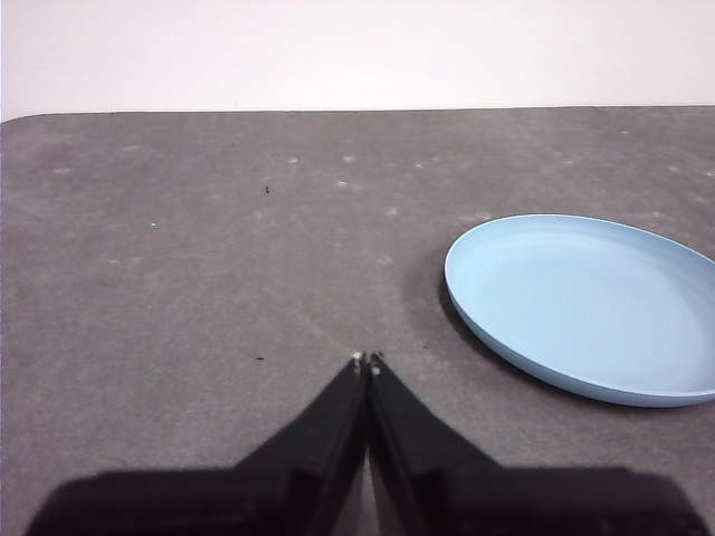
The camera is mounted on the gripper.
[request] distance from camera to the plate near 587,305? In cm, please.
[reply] The plate near 587,305 lies at roughly 35.6 centimetres from the camera.
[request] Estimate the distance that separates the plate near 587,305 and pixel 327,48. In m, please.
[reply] The straight-line distance between the plate near 587,305 and pixel 327,48 is 0.540 metres.
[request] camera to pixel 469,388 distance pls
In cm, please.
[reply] The distance from the camera to pixel 469,388 is 29.1 centimetres.
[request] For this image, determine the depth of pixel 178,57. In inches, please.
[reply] From the lens, pixel 178,57 is about 27.5 inches away.
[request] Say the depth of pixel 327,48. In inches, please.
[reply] Pixel 327,48 is at a depth of 28.4 inches.
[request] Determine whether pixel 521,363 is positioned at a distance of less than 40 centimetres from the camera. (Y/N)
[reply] Y.
